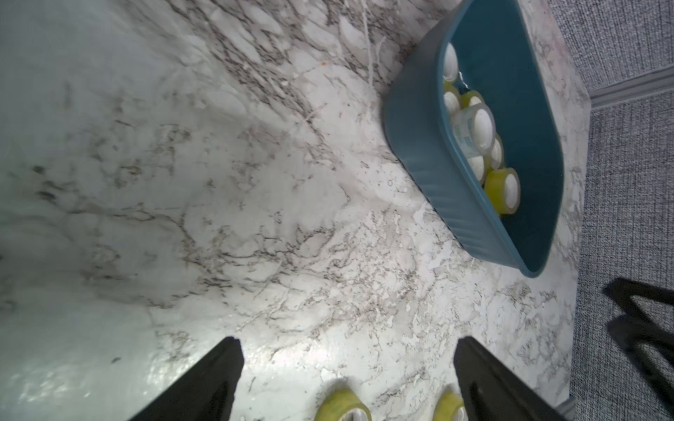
> In the wrist camera, up or down from the end effector centerline, how far is the teal storage box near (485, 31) (centimetres)? No need to be exact. Just the number. Positive means up.
13
> how much further does the gripper need to advance to be level with the yellow roll near (502, 183)
I need it in centimetres. No need to be exact. Just the number.
18
> Does the teal storage box lie left or right of the jaws?
right
> Which direction and how far sideways to align the fingertips with the yellow roll near (502, 183) (centimetres)? No need to be exact. Just the number. Count right as positive.
17
> What's the depth to the teal storage box (centimetres)? No need to be exact. Just the number.
22
